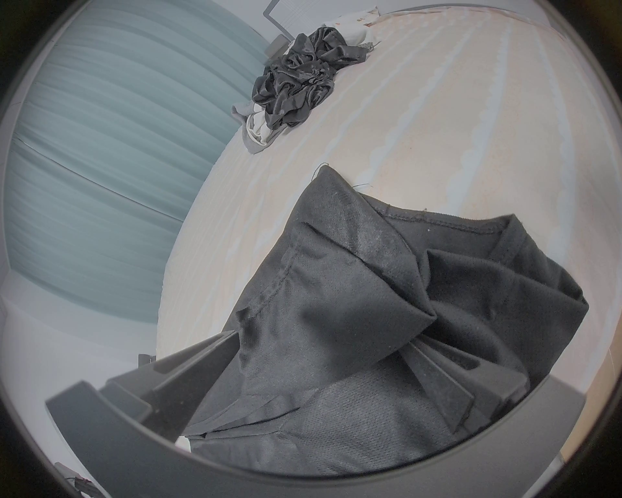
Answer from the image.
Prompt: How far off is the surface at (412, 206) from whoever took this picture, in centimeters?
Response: Around 10.8 cm.

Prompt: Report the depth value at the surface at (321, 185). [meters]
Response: Around 0.150 m.

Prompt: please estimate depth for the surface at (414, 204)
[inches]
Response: Around 4.2 in.

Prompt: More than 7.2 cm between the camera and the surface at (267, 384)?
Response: Yes.

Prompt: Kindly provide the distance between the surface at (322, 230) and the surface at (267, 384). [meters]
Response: Around 0.147 m.

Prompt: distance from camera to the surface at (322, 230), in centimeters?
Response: Around 14.5 cm.

